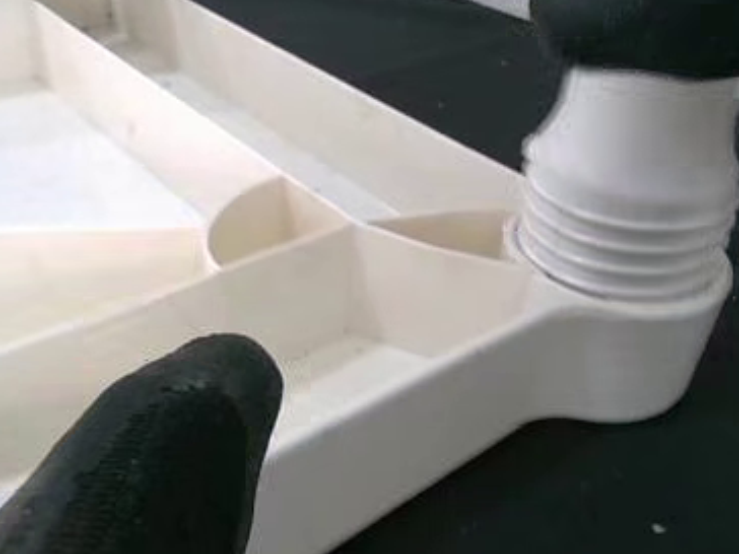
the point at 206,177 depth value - 28.9cm
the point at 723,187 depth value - 19.0cm
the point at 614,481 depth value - 20.4cm
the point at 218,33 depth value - 36.9cm
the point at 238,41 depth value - 35.9cm
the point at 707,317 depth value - 20.5cm
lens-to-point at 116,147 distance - 33.7cm
